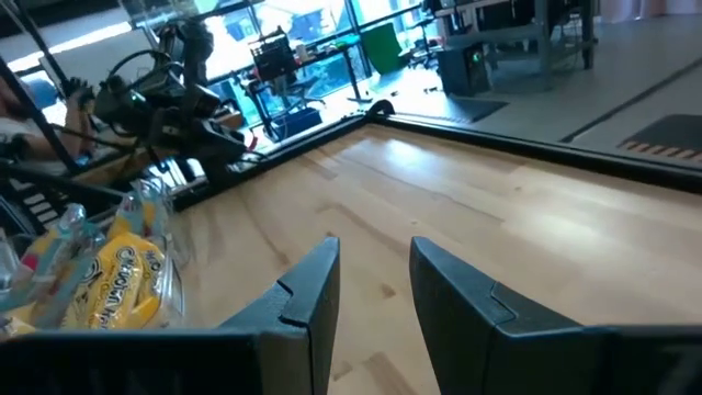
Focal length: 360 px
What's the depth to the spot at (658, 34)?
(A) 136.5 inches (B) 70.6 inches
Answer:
A
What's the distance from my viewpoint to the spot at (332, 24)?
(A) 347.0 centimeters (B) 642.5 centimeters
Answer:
A
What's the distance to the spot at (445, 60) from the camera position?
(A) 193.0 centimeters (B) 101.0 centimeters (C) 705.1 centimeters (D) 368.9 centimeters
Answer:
D
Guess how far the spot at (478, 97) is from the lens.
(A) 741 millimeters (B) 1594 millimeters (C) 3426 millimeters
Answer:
C
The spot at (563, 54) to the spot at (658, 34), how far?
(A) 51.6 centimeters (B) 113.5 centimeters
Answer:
B
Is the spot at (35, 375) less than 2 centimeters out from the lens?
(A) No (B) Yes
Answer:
A
